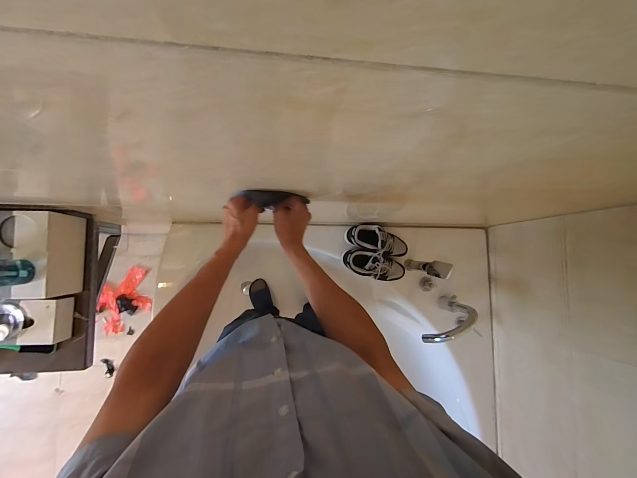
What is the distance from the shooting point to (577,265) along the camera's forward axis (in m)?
0.852

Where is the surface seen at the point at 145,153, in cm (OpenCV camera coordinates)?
(-94.3, -46.6, 148.5)

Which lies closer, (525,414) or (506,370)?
(525,414)

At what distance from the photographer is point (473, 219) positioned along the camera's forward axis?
4.122 feet

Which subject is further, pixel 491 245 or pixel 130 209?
pixel 130 209

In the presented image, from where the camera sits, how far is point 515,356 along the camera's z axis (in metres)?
1.039

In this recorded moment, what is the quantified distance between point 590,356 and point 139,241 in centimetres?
202.1

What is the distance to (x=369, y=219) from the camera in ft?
3.407

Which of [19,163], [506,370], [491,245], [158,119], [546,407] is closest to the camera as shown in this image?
[19,163]

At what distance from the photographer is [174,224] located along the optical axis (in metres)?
1.065

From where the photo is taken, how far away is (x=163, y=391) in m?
0.353

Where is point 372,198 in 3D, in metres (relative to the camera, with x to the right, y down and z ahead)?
(0.210, -0.157, 1.048)

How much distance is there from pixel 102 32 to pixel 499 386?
1.470 m

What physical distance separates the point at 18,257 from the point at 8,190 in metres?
0.175

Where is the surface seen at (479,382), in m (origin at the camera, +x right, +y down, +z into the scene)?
(0.695, 0.619, 1.177)

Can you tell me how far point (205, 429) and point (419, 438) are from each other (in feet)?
0.661

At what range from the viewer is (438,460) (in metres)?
0.237

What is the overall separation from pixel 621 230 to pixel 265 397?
0.988 meters

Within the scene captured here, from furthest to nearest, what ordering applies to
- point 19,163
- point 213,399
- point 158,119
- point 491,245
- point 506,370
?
point 158,119
point 491,245
point 506,370
point 19,163
point 213,399

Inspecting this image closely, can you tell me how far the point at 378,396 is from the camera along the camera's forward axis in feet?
0.997

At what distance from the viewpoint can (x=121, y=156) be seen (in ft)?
4.649

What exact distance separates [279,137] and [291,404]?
113.8 cm

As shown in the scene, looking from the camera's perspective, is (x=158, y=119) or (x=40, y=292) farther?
(x=158, y=119)
